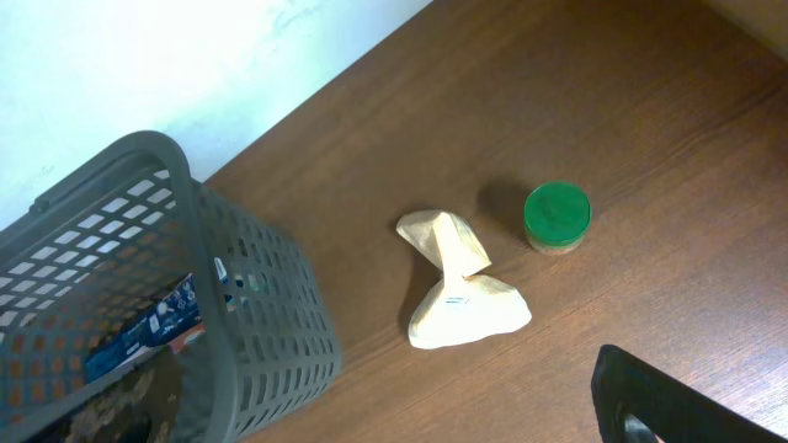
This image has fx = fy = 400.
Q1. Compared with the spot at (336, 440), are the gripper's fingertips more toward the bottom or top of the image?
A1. top

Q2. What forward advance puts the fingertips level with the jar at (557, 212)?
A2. 30.9 centimetres

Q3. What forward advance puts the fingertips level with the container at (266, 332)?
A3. 21.1 centimetres

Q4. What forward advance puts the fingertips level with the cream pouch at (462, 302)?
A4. 29.5 centimetres

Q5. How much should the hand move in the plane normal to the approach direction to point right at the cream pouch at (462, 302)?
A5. right: 7.8 centimetres, then down: 19.6 centimetres

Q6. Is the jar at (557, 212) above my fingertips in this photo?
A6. yep

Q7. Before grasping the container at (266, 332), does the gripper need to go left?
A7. yep

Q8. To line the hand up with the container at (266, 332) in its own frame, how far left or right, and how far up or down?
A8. left: 11.3 centimetres, then down: 17.0 centimetres

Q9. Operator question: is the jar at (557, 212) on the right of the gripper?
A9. yep

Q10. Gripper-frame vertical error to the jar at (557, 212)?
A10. down: 9.3 centimetres

